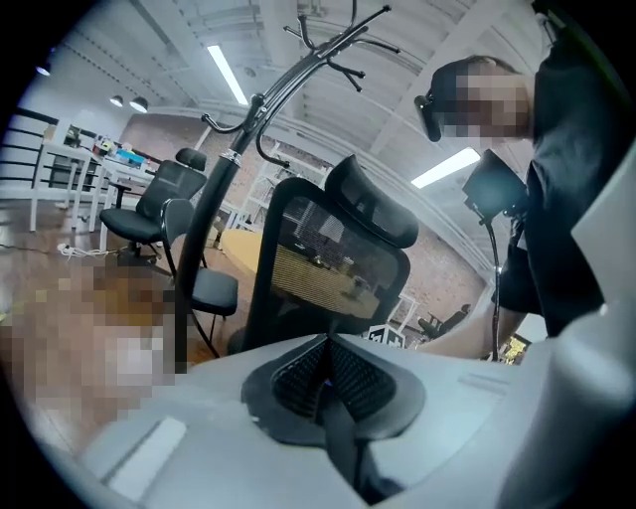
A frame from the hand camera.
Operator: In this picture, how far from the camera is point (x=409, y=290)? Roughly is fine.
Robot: 3.1 m
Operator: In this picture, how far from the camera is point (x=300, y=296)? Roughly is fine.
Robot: 0.4 m
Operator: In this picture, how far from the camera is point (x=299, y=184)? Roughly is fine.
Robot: 0.3 m
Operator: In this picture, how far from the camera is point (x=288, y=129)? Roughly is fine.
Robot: 2.6 m
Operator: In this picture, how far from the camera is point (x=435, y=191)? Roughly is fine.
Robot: 2.4 m
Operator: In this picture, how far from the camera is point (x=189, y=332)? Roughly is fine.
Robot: 0.7 m
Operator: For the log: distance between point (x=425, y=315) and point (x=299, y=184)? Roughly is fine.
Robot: 4.3 m
